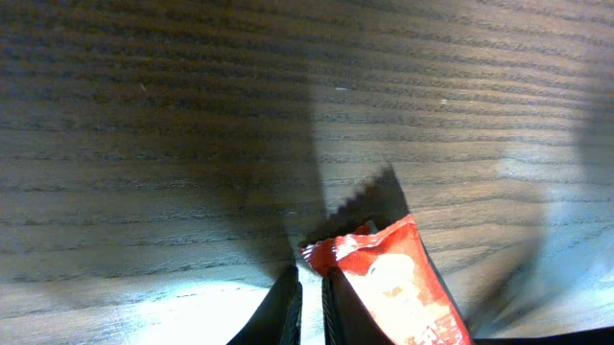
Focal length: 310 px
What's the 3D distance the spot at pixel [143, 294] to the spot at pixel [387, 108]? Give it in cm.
Best guess: 7.9 centimeters.
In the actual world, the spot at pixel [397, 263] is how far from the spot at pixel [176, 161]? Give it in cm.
My estimate is 7.5 centimeters.
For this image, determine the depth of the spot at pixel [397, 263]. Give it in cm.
It's 10.3 centimeters away.
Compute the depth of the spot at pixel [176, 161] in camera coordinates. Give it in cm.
6.7 centimeters.
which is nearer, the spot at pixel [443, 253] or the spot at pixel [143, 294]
The spot at pixel [143, 294] is closer to the camera.
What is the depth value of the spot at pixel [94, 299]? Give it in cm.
Looks like 7.7 centimeters.
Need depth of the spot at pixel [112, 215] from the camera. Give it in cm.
About 6.8 centimeters from the camera.
